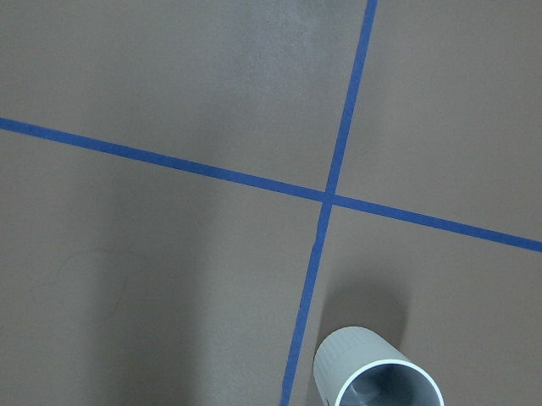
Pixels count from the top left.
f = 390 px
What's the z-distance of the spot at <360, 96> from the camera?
37 cm
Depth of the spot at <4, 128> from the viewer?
34 cm
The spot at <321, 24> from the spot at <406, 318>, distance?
29 cm
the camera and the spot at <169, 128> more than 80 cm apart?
no
